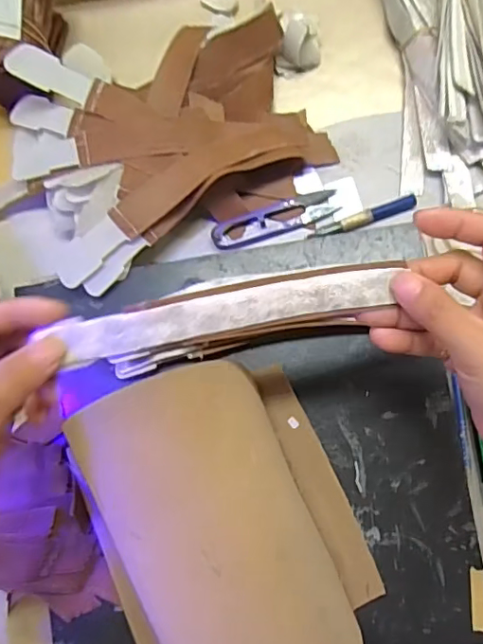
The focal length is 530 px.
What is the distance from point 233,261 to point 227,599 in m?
0.242

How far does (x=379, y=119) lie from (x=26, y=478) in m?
0.373

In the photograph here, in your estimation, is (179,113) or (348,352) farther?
(179,113)

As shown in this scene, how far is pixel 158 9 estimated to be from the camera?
18.78 inches

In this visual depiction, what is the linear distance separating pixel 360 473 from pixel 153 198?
24.3 cm

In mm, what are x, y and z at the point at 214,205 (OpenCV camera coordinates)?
(-17, -86, 426)

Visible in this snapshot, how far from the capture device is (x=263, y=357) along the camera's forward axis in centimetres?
38.8

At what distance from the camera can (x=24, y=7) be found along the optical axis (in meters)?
0.426

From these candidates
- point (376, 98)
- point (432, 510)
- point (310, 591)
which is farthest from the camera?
point (376, 98)

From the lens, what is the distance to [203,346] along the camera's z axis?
0.371 m

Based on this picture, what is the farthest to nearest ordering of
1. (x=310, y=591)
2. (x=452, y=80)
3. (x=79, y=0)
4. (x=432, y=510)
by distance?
(x=79, y=0), (x=452, y=80), (x=432, y=510), (x=310, y=591)

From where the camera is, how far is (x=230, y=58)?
0.420 m

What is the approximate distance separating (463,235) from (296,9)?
0.284 meters

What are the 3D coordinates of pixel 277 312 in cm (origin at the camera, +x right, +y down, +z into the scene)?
(2.0, -0.4, 27.9)

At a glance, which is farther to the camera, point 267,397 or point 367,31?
point 367,31

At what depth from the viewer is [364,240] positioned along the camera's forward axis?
390mm

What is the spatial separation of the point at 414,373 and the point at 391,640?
18.4 cm

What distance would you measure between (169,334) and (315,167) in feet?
0.721

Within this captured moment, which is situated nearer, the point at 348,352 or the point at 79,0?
the point at 348,352

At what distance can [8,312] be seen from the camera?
0.277 metres

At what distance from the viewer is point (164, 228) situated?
406 millimetres

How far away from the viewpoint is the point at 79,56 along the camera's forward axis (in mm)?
452

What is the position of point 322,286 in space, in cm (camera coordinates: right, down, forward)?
(4.4, -1.7, 27.8)
